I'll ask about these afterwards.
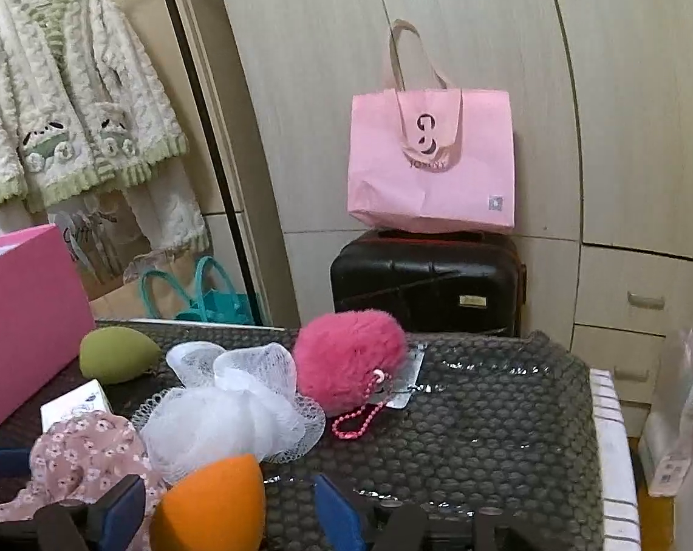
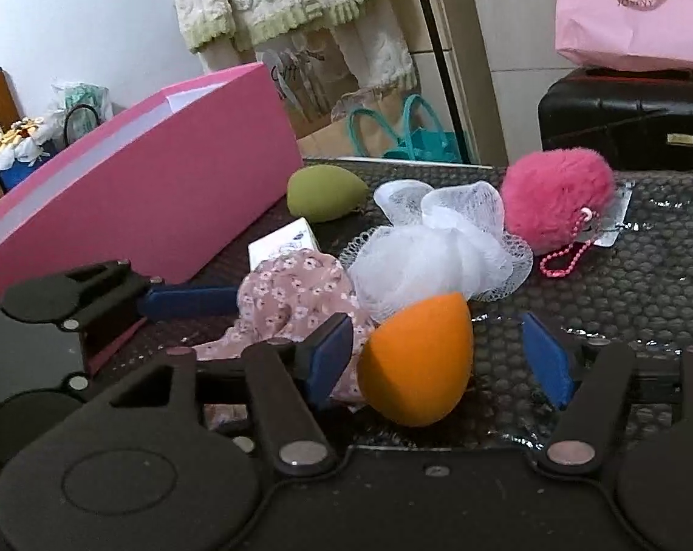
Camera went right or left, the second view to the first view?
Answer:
right
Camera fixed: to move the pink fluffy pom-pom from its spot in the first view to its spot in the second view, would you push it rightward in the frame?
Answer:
yes
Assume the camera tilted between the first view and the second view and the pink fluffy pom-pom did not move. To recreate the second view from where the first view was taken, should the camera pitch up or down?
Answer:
down
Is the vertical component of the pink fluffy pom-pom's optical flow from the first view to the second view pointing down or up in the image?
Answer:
up
